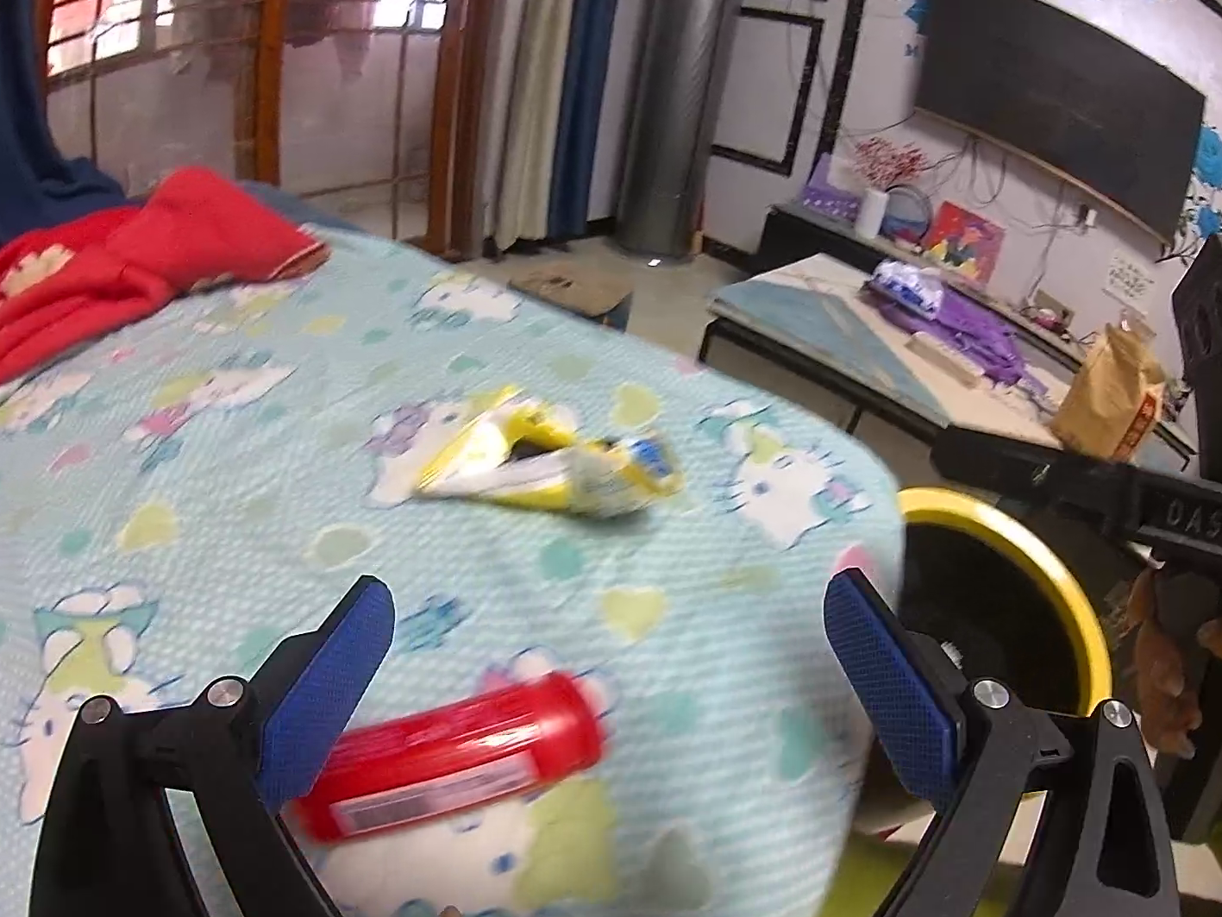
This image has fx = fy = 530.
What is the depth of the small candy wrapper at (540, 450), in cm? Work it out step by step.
True size ≈ 10.6 cm
Edge pixels: (451, 440), (677, 466)
Size in the image = √((677 - 451)² + (466 - 440)²) = 227 px
Distance = focal length × true size / size in the image = 530 × 10.6 / 227 = 24.7 cm
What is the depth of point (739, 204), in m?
2.315
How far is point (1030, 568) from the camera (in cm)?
35.0
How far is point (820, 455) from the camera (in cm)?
31.3
